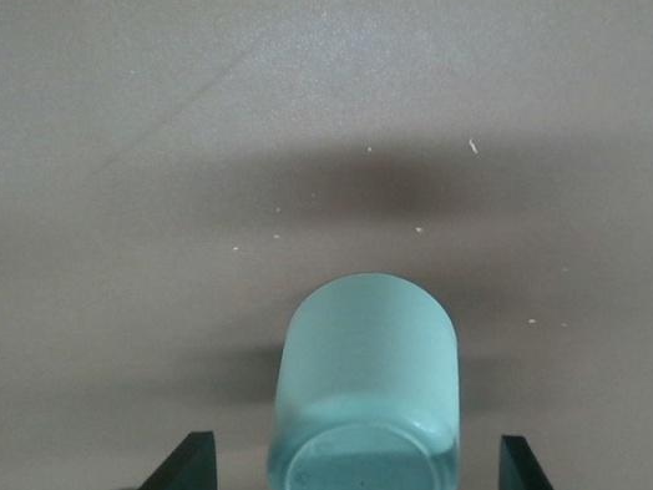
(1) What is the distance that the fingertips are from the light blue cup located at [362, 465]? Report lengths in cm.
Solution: 2.9
